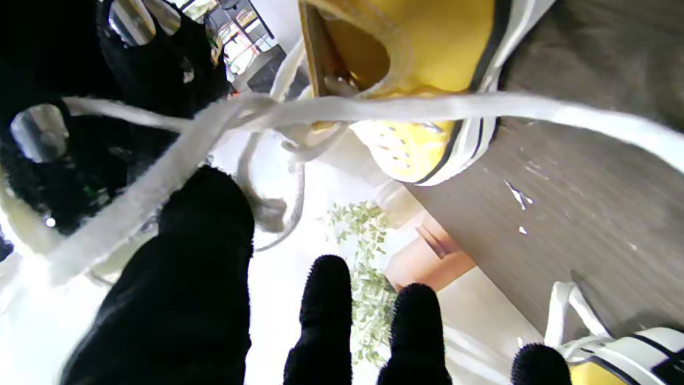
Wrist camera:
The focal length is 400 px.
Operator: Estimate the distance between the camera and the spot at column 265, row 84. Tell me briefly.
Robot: Roughly 90.0 cm.
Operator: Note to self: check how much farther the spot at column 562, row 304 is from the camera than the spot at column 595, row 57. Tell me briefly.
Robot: Close to 12.7 cm.
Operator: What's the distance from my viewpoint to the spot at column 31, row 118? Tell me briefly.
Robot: Somewhere near 7.8 cm.
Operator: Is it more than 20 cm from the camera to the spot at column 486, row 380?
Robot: Yep.
